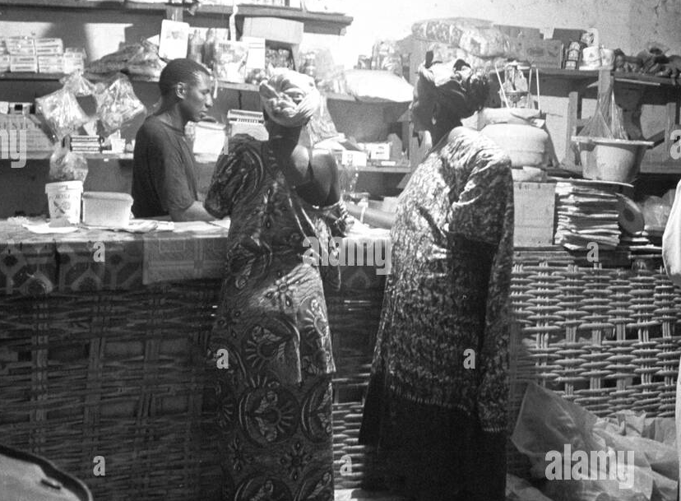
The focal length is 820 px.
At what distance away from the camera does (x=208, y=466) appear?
10.8 feet

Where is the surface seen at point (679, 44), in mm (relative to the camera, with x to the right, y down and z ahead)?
(2848, -1728, 6986)

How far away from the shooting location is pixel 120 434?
10.2ft

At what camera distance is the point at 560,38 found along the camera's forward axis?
6.44 m

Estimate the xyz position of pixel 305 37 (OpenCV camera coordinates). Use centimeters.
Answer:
(-25, -154, 605)

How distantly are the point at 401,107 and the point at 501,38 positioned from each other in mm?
855

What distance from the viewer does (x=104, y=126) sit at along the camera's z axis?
202 inches

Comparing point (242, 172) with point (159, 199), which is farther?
point (159, 199)

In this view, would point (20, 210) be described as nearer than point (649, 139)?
Yes

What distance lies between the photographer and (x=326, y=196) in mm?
3010

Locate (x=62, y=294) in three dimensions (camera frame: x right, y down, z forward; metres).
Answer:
(-1.00, 0.16, 2.97)

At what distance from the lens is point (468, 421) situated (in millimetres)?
3100

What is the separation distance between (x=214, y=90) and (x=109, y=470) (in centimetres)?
294

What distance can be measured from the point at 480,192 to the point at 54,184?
1.67m

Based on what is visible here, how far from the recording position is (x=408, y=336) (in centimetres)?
316

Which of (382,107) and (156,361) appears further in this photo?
(382,107)

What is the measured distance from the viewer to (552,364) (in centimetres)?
403

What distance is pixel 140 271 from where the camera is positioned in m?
3.02

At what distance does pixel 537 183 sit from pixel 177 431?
221 cm

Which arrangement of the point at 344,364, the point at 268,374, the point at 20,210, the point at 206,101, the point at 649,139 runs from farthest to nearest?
the point at 649,139
the point at 20,210
the point at 206,101
the point at 344,364
the point at 268,374

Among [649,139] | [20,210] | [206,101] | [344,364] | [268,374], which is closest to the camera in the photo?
[268,374]

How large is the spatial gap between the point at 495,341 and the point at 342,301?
72 centimetres

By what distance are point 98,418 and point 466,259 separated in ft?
4.95
